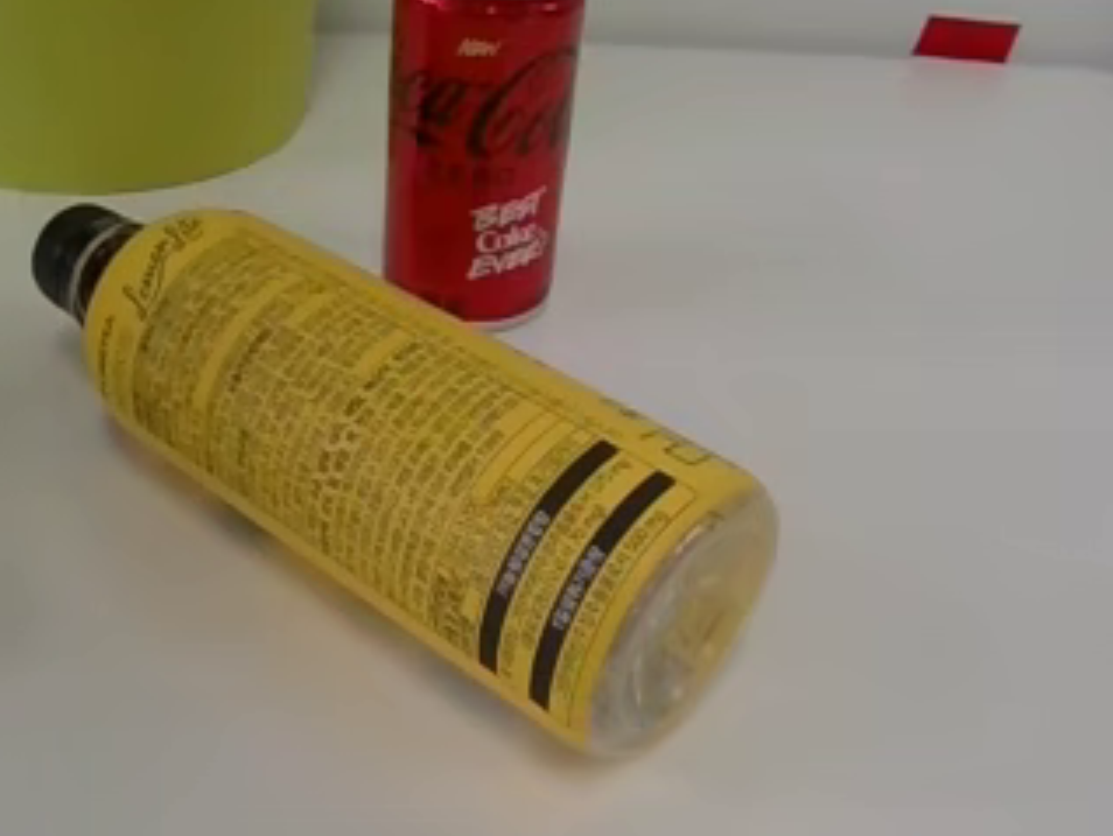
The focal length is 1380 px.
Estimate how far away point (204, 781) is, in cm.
27.4
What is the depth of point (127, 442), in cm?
36.1
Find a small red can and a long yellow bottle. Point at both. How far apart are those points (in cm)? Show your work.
Small red can: at (484, 50), depth ≈ 35.7 cm
Long yellow bottle: at (593, 568), depth ≈ 24.7 cm
Gap across the image ≈ 13.1 cm
Depth gap = 35.7 - 24.7 = 11.0 cm
Straight-line distance = √(gap across the image² + depth gap²) = √(13.1² + 11.0²) = 17.1 cm
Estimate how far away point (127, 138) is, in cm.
46.6
